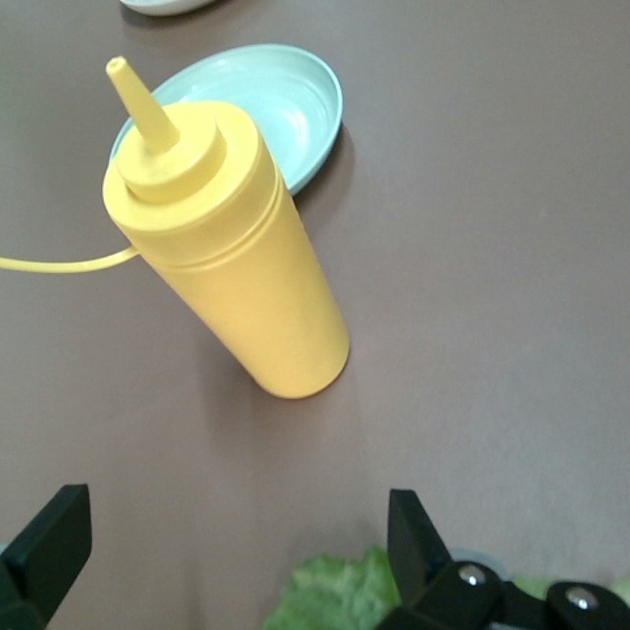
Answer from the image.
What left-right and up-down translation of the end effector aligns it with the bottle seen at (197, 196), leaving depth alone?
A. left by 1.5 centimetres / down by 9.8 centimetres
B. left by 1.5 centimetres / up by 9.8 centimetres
B
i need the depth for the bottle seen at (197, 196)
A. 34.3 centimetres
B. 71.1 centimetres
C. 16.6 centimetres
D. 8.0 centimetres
C
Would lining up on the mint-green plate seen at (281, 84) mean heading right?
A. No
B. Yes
B
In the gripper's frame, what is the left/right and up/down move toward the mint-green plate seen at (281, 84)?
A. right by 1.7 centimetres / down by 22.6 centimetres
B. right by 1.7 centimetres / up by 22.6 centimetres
B
